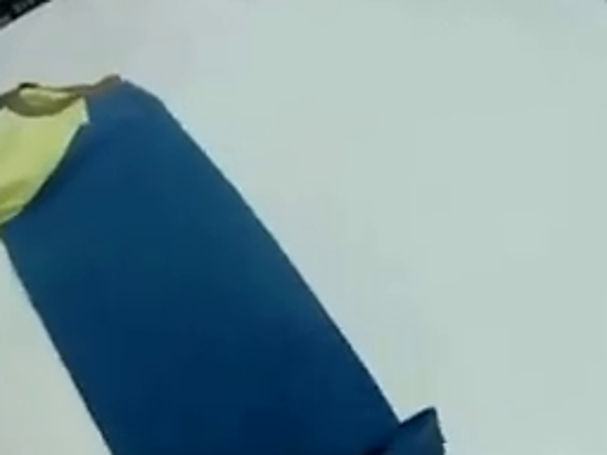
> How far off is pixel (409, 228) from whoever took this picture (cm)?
Looks like 25.6cm.
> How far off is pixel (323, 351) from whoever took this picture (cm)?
Looks like 20.1cm.
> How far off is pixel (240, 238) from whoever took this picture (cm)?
Looks like 25.8cm.
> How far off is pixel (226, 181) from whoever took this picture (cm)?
Looks like 29.8cm.
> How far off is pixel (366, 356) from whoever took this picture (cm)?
Looks like 19.8cm.
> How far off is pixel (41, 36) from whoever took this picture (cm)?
Looks like 67.9cm.
